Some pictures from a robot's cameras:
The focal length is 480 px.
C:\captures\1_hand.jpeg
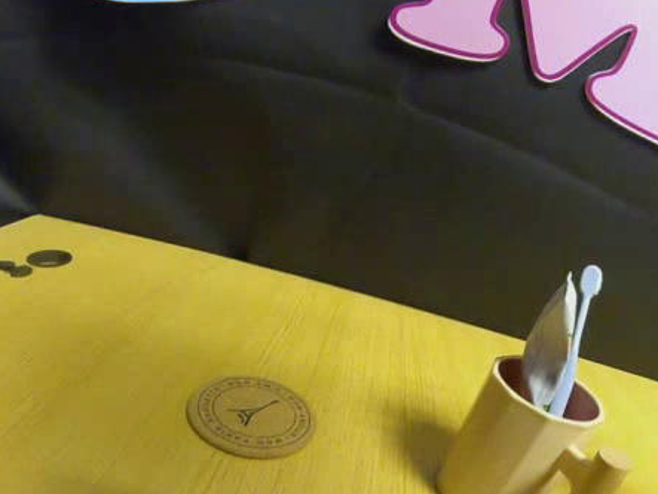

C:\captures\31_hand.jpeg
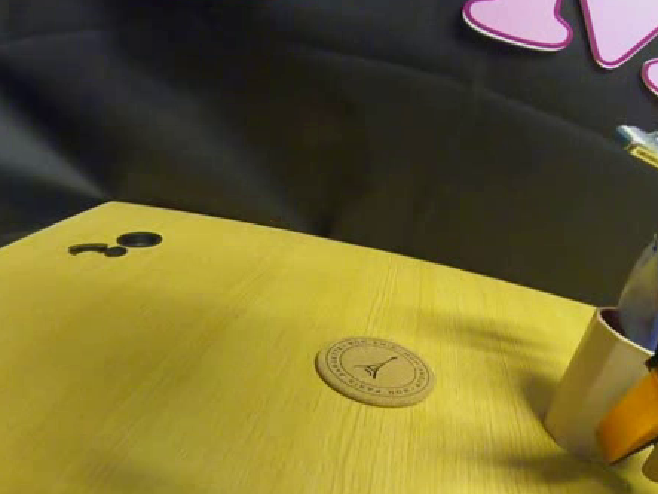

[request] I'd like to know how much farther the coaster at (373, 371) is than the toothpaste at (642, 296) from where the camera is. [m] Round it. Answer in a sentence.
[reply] The front-to-back separation from the toothpaste at (642, 296) back to the coaster at (373, 371) is 0.06m.
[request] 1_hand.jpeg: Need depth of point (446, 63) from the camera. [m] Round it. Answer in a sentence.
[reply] Point (446, 63) sits 0.43m from the camera.
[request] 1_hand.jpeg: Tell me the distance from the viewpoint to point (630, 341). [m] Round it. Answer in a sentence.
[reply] Point (630, 341) has a depth from the camera of 0.53m.
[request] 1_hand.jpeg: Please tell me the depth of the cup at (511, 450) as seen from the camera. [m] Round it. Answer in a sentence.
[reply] The cup at (511, 450) appears at a camera distance of 0.23m.
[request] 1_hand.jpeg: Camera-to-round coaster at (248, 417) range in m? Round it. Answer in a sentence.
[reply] Along the camera's viewing axis, the round coaster at (248, 417) is 0.30m out.
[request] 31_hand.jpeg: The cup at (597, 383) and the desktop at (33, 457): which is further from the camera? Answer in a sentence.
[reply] Checking the cup at (597, 383) against the desktop at (33, 457), the farther from the camera turns out to be the cup.
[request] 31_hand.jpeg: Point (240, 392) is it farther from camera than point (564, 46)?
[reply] No
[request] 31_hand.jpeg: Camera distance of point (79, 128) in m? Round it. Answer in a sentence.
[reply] The estimated depth of point (79, 128) from the camera is 0.57m.
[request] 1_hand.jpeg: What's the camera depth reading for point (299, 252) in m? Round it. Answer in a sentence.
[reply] By my estimate, point (299, 252) is 0.57m from the camera.
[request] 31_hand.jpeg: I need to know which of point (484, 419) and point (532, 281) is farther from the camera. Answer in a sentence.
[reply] For point (484, 419) versus point (532, 281), the deeper object is point (532, 281).
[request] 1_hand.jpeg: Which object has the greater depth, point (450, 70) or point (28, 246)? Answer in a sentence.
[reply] Ranking point (450, 70) and point (28, 246) by depth, the farther comes out as point (28, 246).
